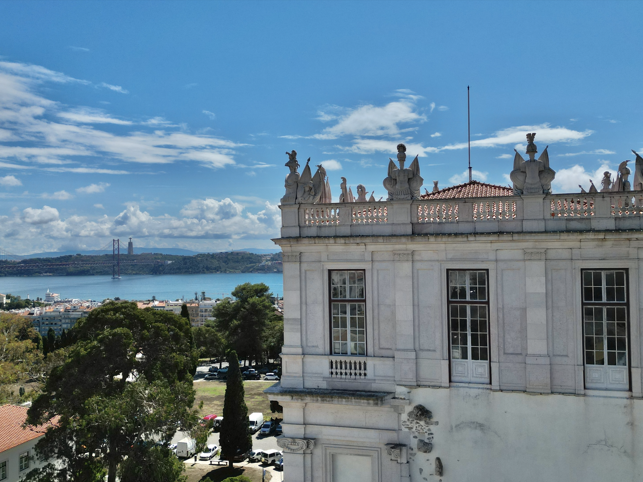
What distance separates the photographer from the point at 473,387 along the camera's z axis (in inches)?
505

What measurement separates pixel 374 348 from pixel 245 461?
22.8 m

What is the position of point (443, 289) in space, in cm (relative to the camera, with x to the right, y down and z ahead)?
(330, 131, 1315)

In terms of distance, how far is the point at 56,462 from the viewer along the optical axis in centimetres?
2777

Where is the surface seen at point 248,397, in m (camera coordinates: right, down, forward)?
(-7.51, 16.02, 49.37)

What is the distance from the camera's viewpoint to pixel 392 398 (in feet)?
43.5

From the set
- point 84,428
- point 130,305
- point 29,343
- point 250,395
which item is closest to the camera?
point 84,428

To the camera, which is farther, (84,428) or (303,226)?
(84,428)

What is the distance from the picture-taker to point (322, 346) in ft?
46.0

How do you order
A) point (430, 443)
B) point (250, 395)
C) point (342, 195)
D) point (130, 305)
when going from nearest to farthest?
point (430, 443)
point (342, 195)
point (130, 305)
point (250, 395)

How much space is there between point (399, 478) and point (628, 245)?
838cm

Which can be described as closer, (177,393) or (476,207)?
(476,207)

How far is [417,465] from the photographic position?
13.0m

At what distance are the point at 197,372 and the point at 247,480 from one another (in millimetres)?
48107

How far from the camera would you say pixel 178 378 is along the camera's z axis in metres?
29.0

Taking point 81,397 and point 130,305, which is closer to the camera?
point 81,397

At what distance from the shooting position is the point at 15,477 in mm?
26189

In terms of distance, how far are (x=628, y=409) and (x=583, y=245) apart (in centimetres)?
415

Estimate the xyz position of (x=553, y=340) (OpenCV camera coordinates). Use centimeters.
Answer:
(593, 255, 1244)

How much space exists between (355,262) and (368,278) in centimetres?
58

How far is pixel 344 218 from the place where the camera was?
14.0 metres

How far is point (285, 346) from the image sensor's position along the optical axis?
46.4 feet

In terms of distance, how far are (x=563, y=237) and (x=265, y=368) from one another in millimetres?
58365
